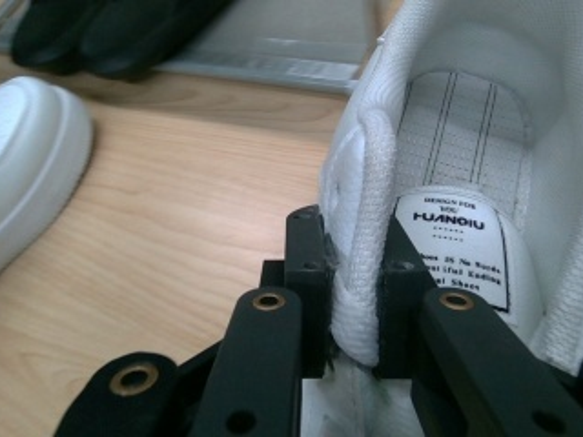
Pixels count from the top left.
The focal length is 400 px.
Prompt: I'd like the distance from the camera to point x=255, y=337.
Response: around 6.2 cm

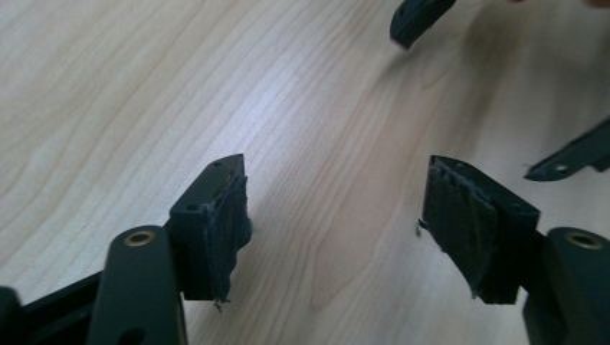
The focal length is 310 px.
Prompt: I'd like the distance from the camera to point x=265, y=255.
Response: around 13.4 cm

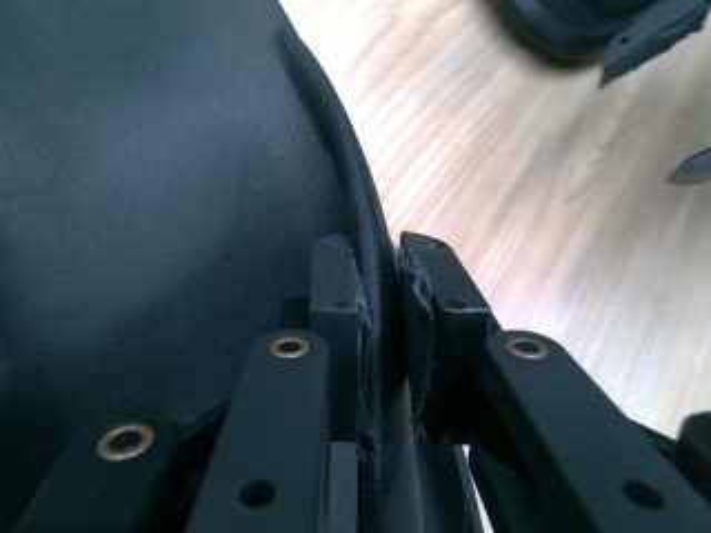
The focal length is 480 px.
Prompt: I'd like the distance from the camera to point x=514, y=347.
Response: around 7.6 cm

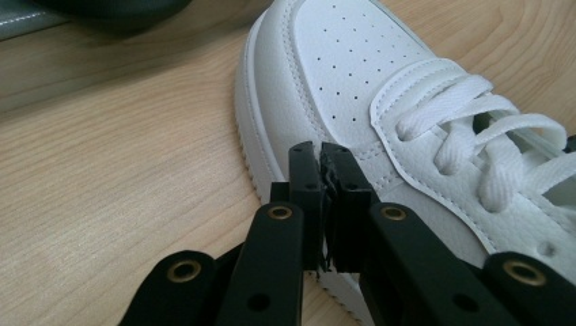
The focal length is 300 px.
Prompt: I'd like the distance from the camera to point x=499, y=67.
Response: around 24.4 cm

